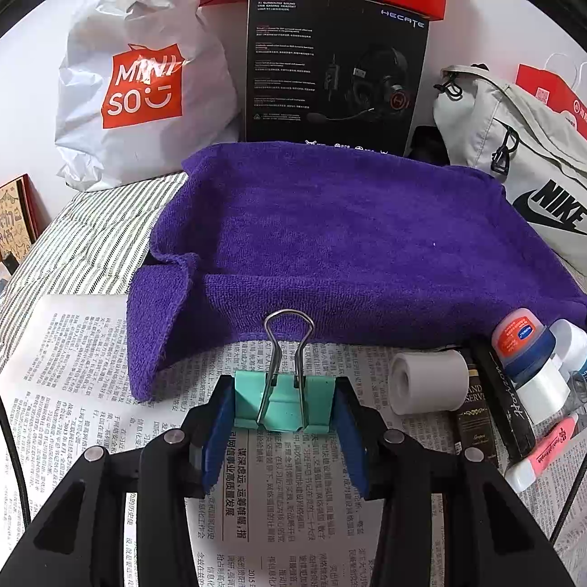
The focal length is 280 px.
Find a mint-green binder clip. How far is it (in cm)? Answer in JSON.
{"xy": [280, 402], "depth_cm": 10.9}
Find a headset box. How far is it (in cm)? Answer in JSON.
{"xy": [358, 82], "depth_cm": 22.9}
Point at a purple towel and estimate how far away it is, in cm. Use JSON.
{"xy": [396, 251], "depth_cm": 18.7}
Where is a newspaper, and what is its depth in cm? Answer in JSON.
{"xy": [283, 516], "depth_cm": 8.8}
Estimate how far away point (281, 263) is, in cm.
17.2
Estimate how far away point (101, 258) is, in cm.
18.1
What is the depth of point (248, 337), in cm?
13.5
